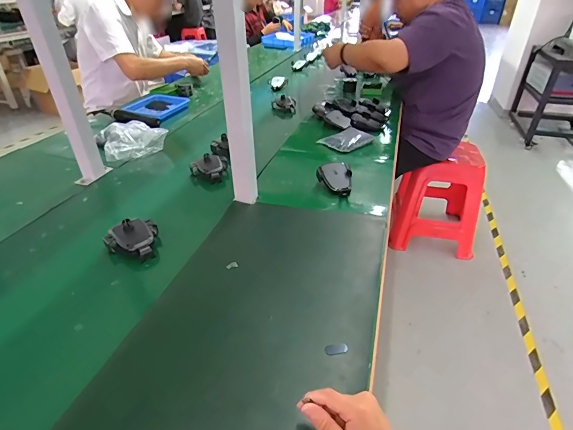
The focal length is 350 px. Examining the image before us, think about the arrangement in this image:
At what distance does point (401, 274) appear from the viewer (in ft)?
4.955

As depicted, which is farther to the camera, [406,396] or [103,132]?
[406,396]

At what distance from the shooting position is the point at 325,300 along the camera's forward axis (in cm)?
57.4

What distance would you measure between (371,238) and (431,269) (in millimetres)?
992

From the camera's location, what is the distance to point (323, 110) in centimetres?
115.4

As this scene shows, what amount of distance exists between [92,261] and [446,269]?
1.377m

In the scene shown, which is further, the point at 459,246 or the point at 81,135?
the point at 459,246

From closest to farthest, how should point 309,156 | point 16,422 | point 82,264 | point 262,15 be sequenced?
point 16,422 → point 82,264 → point 309,156 → point 262,15

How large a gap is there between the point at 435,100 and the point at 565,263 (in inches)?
40.36

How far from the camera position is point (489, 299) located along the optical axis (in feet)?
4.647

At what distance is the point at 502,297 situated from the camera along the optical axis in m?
1.422

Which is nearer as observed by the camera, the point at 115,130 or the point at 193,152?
the point at 115,130

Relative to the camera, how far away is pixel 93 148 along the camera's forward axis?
2.793 feet

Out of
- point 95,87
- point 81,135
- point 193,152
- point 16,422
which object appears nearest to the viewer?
point 16,422

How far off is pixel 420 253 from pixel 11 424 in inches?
57.98

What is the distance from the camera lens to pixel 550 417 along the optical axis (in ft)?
3.507

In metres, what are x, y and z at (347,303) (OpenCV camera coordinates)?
(0.098, 0.142, 0.562)

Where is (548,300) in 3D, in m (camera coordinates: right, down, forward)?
(1.052, 0.345, 1.407)

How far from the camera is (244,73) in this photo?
639 mm

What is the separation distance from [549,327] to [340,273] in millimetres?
1155

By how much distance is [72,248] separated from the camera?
74.0 centimetres

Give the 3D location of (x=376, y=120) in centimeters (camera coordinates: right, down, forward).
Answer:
(28.9, -30.4, 112.8)

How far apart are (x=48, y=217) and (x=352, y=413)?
2.265 feet
